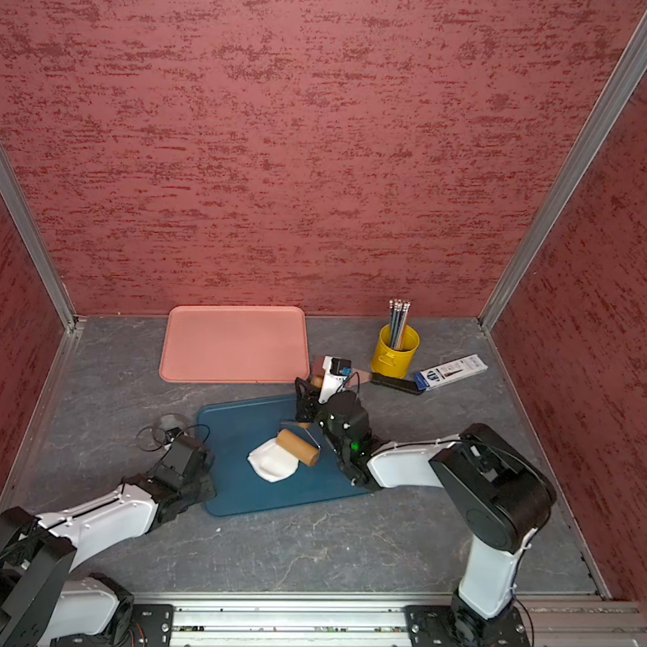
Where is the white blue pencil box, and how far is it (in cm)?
(435, 376), 109.6 cm
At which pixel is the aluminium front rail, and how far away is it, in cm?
(574, 629), 76.8 cm
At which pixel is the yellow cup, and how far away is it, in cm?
(388, 362), 104.2 cm
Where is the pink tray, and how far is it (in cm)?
(200, 343), 117.9 cm
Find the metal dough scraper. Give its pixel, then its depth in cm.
(411, 385), 107.9 cm
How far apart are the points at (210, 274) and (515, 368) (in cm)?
84.2
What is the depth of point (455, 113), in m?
0.841
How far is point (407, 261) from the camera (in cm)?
112.1
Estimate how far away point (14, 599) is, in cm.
42.4
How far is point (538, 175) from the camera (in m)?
0.948
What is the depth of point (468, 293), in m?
1.207
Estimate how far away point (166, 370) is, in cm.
110.8
